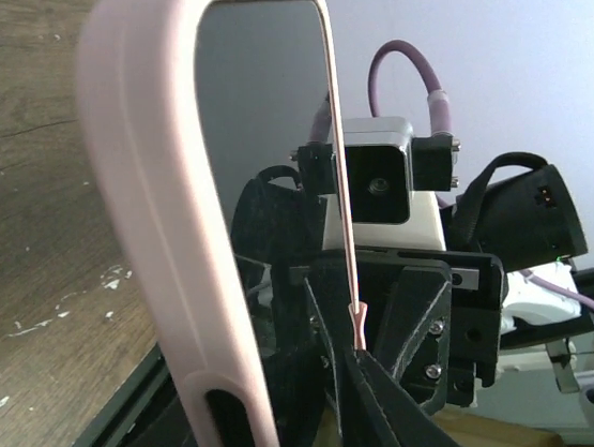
[request] Along the viewing direction, how far away is the pink phone case at (146, 229), in inches? No need to be exact. Leave out the unit.
[reply] 2
[request] Where along the depth axis is the surface at (532, 212), counting from the camera, in inches? No need to be exact. Leave out the unit.
[reply] 9
[request] which one is more distant the surface at (423, 163) or the surface at (94, 417)
[reply] surface at (94, 417)
[request] Need depth of the surface at (527, 266) from the camera. [inches] No need to be exact. Leave out the unit.
[reply] 10
